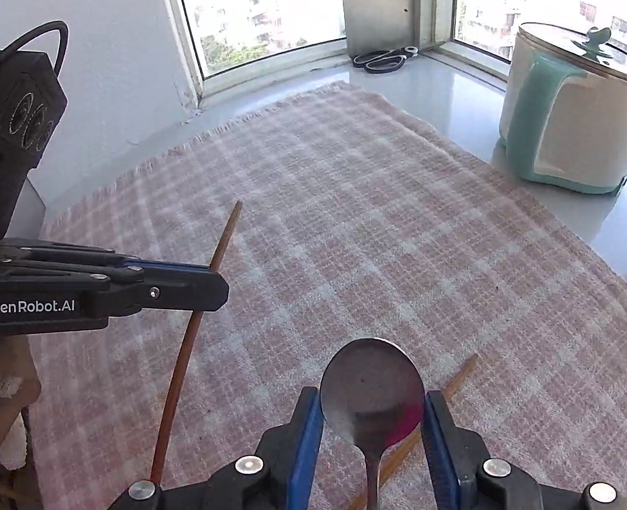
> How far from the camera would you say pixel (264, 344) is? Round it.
Approx. 25 centimetres.
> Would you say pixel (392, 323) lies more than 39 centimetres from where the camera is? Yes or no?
No.
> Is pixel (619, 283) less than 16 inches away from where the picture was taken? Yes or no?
Yes.
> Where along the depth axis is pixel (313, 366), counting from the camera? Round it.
Approx. 24 centimetres.
